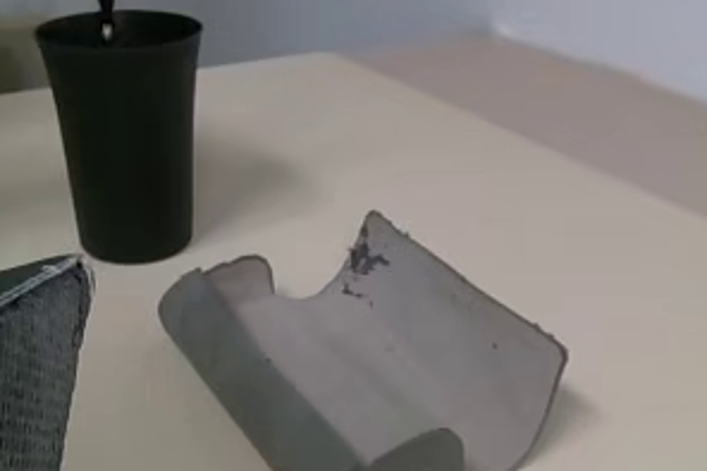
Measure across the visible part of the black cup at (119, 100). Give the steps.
True size ≈ 12.9 cm
Edges: (119, 13), (119, 261)
Size in pixels = 261 - 13 = 248 px
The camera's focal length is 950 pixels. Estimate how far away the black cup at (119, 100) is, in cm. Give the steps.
Distance from the camera = focal length · true size / size in pixels = 950 · 12.9 / 248 = 49.4 cm
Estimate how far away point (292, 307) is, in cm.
44.4
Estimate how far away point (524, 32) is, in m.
0.895
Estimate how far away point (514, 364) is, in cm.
36.1
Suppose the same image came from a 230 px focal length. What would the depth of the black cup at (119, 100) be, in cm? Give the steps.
Distance from the camera = focal length · true size / size in pixels = 230 · 12.9 / 248 = 12.0 cm
